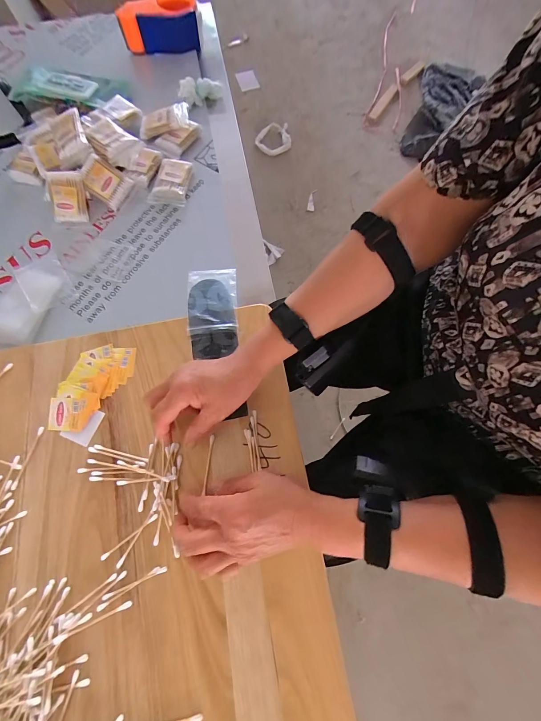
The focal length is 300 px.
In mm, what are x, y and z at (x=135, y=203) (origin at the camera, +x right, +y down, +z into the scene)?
(-233, -272, 527)

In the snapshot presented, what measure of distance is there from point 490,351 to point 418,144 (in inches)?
47.37

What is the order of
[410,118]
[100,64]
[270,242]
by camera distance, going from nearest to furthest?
[100,64], [270,242], [410,118]

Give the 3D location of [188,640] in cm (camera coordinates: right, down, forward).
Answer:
(-8.1, 27.8, 30.2)

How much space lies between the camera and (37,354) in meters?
0.397

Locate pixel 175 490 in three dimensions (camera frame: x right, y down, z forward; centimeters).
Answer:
(-10.6, 14.5, 33.8)

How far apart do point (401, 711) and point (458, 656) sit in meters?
0.177

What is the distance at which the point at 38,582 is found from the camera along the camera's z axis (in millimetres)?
320

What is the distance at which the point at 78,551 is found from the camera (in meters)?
0.328

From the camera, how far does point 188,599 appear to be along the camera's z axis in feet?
1.023

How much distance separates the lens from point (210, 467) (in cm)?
34.9

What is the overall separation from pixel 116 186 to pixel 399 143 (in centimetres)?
111.1

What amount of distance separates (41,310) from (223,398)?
349 mm

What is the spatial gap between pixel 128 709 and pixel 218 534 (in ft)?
0.622

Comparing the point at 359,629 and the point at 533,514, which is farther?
the point at 359,629

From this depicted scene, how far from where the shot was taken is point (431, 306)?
346mm

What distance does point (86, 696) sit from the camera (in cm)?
29.1

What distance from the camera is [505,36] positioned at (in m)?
1.247

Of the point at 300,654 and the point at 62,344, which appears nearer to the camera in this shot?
the point at 300,654

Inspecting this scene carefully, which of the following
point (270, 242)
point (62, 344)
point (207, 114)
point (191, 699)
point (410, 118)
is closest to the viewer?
point (191, 699)

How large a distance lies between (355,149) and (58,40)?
3.076 ft

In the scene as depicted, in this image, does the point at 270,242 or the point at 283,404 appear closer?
the point at 283,404

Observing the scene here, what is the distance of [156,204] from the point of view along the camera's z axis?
1.728ft
